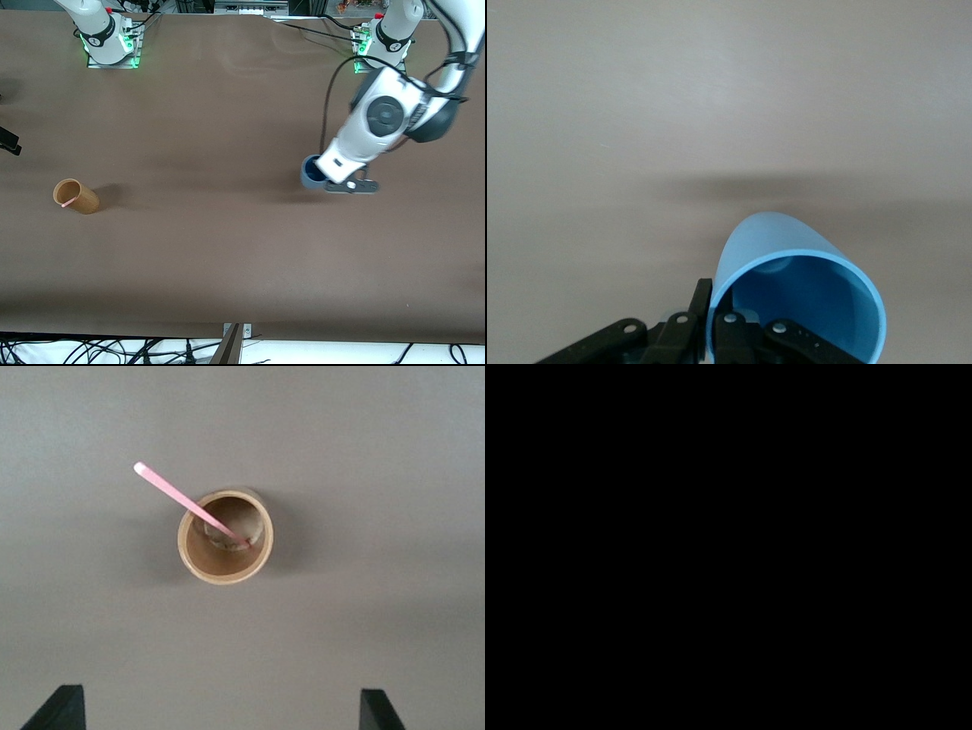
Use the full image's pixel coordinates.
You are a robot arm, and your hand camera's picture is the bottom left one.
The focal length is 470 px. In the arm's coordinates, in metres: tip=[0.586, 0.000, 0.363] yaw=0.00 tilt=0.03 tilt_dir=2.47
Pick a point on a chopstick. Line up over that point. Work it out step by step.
Chopstick: at (191, 504)
Going straight down, the gripper lands at: (247, 568)
Offset right in the picture ≈ -0.044 m
Offset up in the picture ≈ 0.057 m
Picture right, in the arm's axes = (cos(yaw), sin(yaw)) = (cos(0.00), sin(0.00)) = (1.000, 0.000)
Picture up, in the arm's axes = (-sin(yaw), cos(yaw)) = (0.000, 1.000)
Move = offset right × picture right + offset up × picture up = -0.044 × (1.000, 0.000) + 0.057 × (0.000, 1.000) = (-0.044, 0.057) m
Target = tip + move = (0.586, 0.000) + (-0.044, 0.057) = (0.542, 0.057) m
Length of the move = √((-0.044)² + 0.057²) = 0.072 m
Lined up to begin with (within 0.02 m)? 0.072 ≥ 0.02, so no
